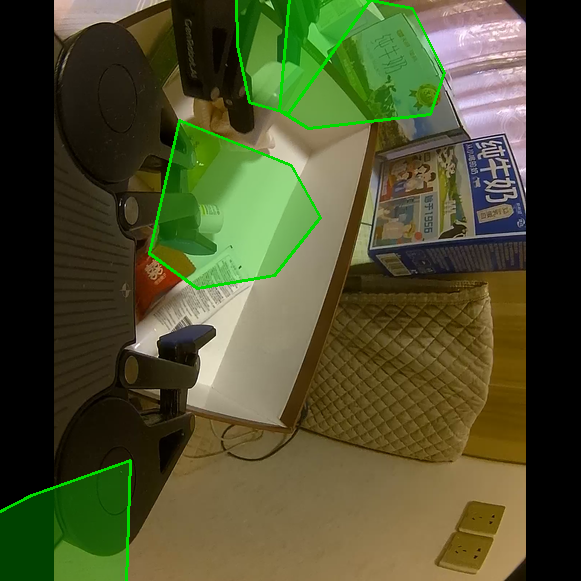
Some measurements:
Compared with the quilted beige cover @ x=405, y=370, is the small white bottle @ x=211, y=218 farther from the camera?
No.

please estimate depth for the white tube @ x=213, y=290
25.2 cm.

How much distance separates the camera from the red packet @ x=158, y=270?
20.2 cm.

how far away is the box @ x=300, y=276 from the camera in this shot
23.6 cm.

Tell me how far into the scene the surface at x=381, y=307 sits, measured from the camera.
51.7 cm.

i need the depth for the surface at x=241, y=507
45.0 cm.

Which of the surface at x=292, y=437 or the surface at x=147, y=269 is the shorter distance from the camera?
The surface at x=147, y=269.

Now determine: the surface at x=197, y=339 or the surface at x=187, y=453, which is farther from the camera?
The surface at x=187, y=453.

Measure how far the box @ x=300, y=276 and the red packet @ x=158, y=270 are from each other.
11.9 cm.

